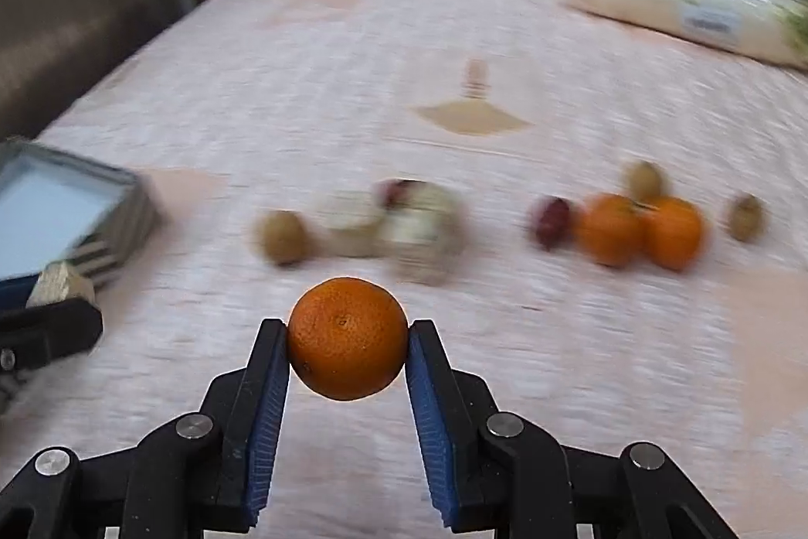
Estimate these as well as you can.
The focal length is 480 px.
After mirroring the image left-to-right, would the red fruit at pixel x=550, y=220 sit to the left or right of the wrapped cabbage?
Answer: right
If objects in the photo were listed from top to bottom, which of the red fruit at pixel x=550, y=220 or the wrapped cabbage would come later?
Answer: the red fruit
Which is nearer to bumping into the top border of the picture: the wrapped cabbage or the red fruit at pixel x=550, y=220?
Answer: the wrapped cabbage
If this photo is mirrored horizontally, which side of the wrapped cabbage will the red fruit at pixel x=550, y=220 be on, left or right?
Answer: right
